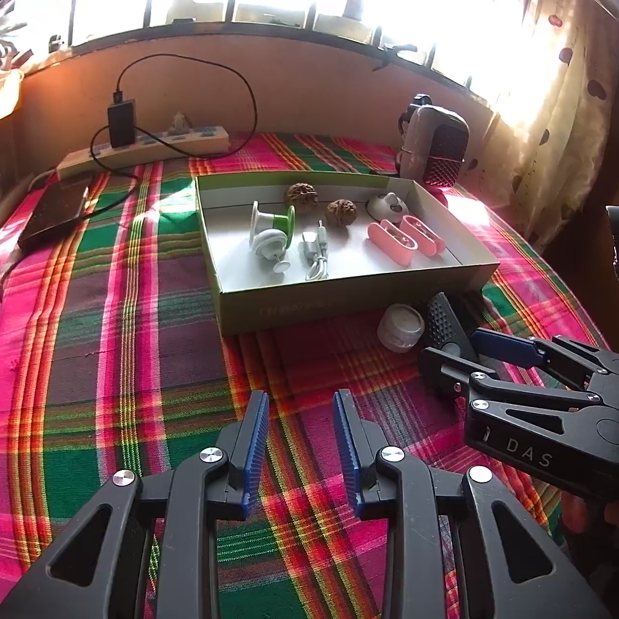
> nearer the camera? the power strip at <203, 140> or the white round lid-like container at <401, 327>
the white round lid-like container
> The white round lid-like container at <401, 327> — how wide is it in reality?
about 2.6 cm
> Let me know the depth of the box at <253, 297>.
about 14.5 cm
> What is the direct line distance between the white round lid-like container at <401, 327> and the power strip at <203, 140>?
about 35.5 cm
